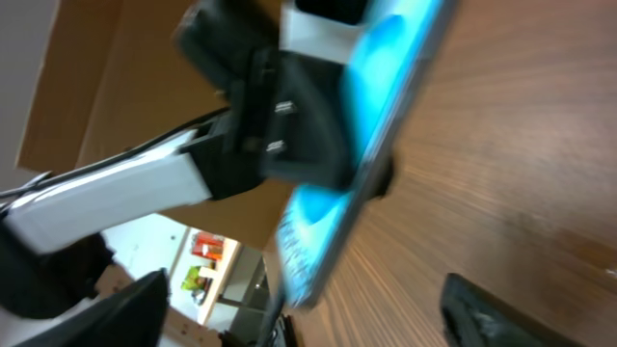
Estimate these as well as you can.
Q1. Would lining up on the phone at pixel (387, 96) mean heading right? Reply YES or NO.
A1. YES.

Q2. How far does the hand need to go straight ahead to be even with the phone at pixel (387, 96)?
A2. 1.3in.

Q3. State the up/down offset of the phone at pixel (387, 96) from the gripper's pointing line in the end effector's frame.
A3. 2.0in up.

